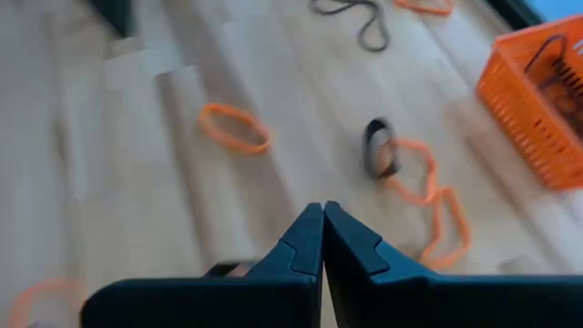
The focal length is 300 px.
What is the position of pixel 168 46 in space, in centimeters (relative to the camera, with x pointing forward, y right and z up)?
(32.4, -14.2, 13.0)

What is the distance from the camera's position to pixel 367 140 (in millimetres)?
274

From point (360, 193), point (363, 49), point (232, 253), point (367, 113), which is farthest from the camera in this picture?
point (363, 49)

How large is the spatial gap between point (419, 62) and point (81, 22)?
386mm

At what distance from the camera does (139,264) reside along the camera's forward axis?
9.17 inches

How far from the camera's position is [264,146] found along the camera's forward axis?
0.903 ft

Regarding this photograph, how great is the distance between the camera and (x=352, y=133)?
0.941 ft

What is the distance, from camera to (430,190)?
26.2 cm

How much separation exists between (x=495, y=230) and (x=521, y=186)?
5.4cm

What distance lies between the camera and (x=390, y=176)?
0.27 metres

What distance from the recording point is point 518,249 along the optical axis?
0.810ft

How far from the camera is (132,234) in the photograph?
242 millimetres

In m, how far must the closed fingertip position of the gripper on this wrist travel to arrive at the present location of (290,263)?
0.05

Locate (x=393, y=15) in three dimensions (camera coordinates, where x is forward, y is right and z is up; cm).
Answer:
(35.3, 11.6, 17.8)

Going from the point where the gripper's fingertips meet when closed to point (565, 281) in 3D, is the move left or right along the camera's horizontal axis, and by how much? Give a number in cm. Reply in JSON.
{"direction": "right", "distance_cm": 2.1}

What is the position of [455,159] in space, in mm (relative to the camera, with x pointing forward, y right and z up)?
(279, 150, 3)

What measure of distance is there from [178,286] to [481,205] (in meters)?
0.29

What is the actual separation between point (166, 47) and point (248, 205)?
204 mm

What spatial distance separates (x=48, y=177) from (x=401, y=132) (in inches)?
12.85

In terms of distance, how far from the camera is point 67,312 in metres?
0.22

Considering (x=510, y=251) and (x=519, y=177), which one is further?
(x=519, y=177)

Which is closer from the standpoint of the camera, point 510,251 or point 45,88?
point 510,251

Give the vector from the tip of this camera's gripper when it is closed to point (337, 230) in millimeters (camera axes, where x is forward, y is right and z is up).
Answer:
(-29, 0, 0)

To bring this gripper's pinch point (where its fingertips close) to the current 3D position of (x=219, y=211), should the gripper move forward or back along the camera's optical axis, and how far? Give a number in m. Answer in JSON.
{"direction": "forward", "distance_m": 0.143}

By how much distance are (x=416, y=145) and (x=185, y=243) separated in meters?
0.23

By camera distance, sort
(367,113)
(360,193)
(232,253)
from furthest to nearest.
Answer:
(367,113) > (360,193) > (232,253)

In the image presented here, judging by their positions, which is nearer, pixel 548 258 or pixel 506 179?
pixel 548 258
